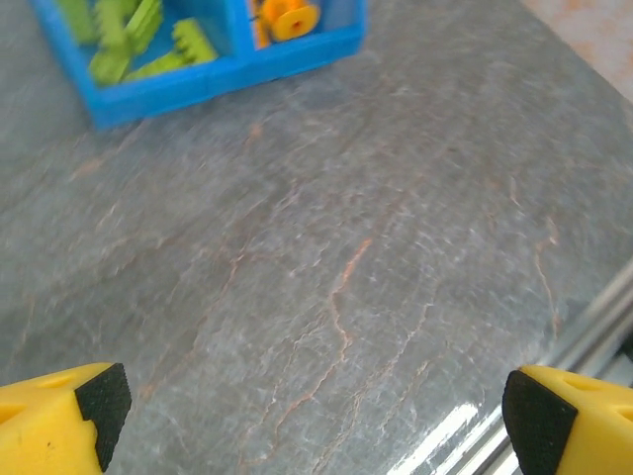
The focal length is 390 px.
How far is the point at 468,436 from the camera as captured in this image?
1.092 feet

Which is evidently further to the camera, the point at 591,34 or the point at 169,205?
the point at 591,34

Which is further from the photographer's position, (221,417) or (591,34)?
(591,34)

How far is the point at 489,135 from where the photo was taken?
1.630 ft

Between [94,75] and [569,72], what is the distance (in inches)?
25.87

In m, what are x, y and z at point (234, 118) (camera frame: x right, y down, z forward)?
(-0.083, -0.130, 0.418)

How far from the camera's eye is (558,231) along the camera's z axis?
45.4 centimetres

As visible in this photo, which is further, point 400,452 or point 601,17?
point 601,17

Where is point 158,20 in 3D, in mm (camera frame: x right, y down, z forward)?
(-172, -246, 434)

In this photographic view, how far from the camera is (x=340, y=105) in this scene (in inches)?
18.15

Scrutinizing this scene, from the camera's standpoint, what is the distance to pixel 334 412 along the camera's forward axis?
31.7 cm

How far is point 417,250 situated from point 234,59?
0.26 m

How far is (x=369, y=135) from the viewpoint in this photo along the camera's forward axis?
0.45m

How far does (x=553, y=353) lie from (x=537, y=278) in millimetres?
79

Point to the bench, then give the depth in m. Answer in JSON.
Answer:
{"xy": [345, 246], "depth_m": 0.382}

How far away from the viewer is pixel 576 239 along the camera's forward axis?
454mm

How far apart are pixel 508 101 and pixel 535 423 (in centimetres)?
55.6

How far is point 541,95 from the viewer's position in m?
0.56
